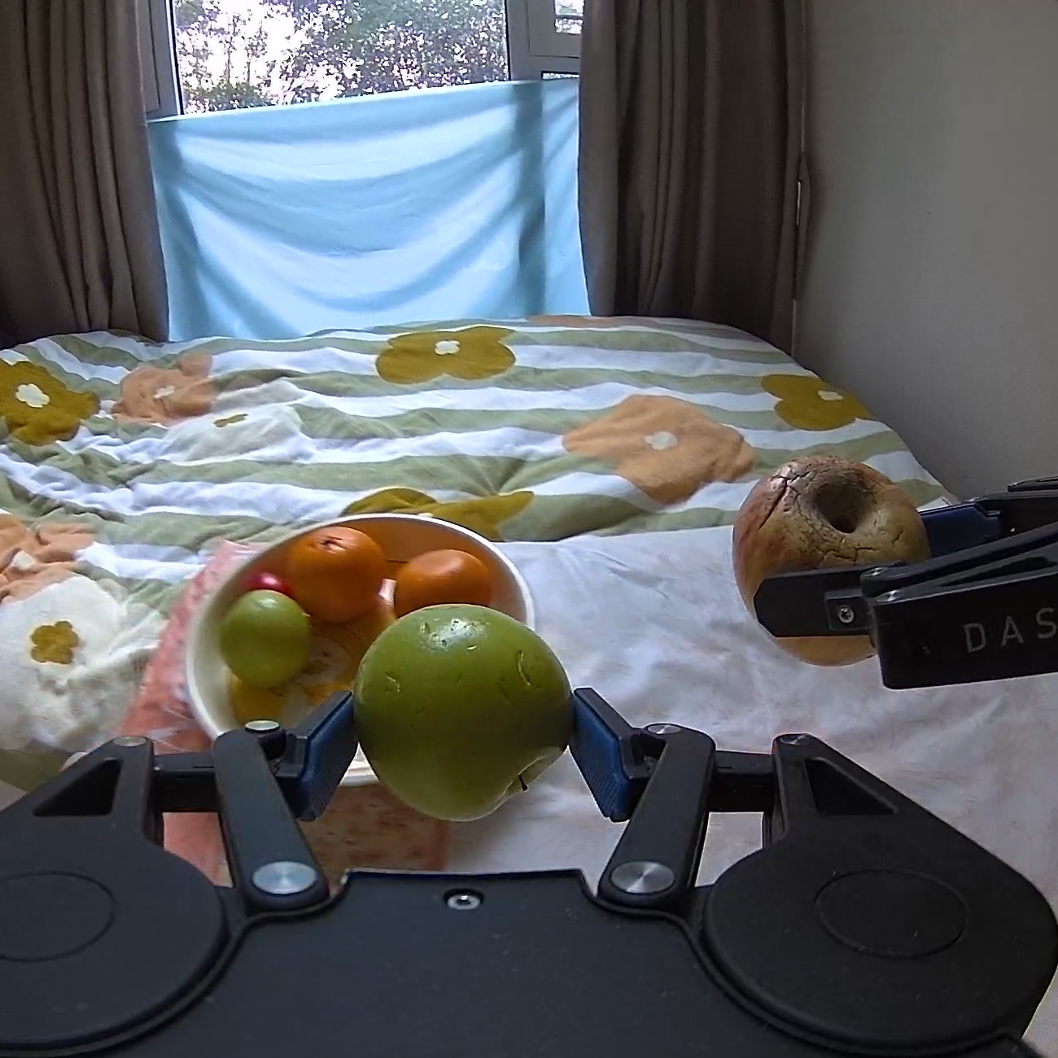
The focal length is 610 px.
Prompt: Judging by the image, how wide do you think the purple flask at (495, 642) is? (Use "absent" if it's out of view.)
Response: absent

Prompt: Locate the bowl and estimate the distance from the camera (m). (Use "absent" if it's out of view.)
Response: (518, 581), 0.348 m

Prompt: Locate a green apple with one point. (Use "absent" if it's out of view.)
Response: (462, 710)

